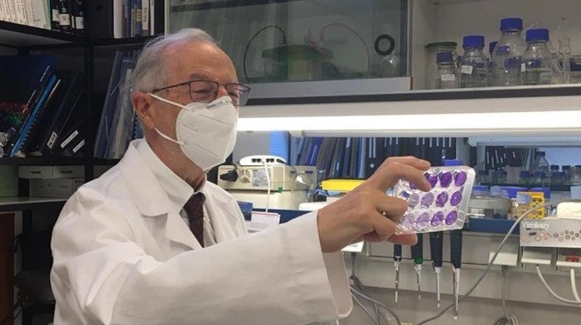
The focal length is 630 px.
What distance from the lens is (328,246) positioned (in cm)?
83

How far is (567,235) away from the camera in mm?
1533

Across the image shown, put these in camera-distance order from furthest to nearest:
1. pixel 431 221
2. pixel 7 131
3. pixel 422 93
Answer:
pixel 7 131 > pixel 422 93 > pixel 431 221

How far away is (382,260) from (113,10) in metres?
1.20

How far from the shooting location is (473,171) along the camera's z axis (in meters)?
1.22

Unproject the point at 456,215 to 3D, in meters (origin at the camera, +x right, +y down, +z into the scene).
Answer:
(0.31, 0.10, 1.19)

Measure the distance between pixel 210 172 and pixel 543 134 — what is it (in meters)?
1.00

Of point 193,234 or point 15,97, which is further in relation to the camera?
point 15,97

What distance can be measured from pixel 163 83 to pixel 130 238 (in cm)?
34

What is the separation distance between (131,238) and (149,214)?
83 mm

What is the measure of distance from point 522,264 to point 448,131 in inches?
15.7

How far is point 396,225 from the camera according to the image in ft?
2.78

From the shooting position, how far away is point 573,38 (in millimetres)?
1702

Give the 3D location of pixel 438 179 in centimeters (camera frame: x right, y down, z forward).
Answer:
(28, 3, 118)

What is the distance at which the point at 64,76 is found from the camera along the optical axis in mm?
2172

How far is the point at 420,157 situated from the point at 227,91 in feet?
2.69

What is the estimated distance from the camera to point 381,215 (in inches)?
31.3

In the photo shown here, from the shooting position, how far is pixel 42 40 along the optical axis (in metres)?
2.20

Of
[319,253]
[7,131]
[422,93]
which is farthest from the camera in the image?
[7,131]

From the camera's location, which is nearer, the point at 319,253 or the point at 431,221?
the point at 319,253

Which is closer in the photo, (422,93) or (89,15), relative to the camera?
(422,93)

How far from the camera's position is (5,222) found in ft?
7.41

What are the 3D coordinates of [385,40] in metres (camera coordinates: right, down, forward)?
(0.26, -0.33, 1.71)
